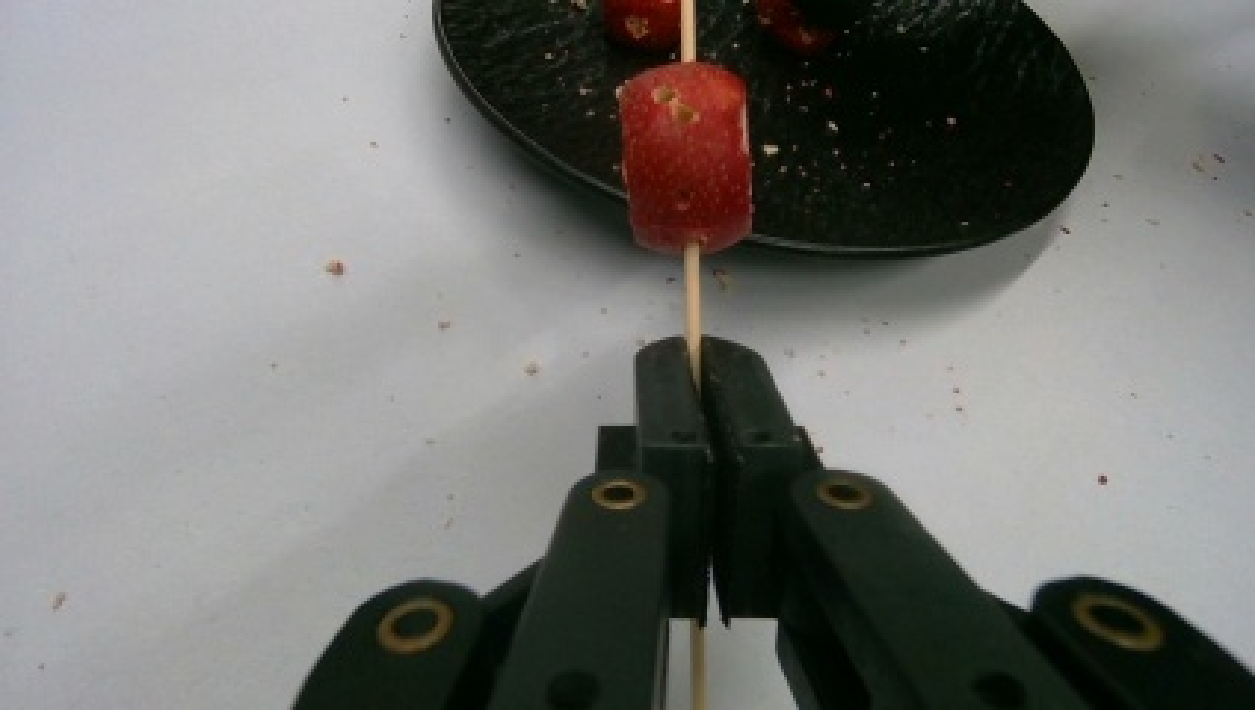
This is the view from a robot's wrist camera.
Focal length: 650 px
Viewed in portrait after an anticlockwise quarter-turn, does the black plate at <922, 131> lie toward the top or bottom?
top
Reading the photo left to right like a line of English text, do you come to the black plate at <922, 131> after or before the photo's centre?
after
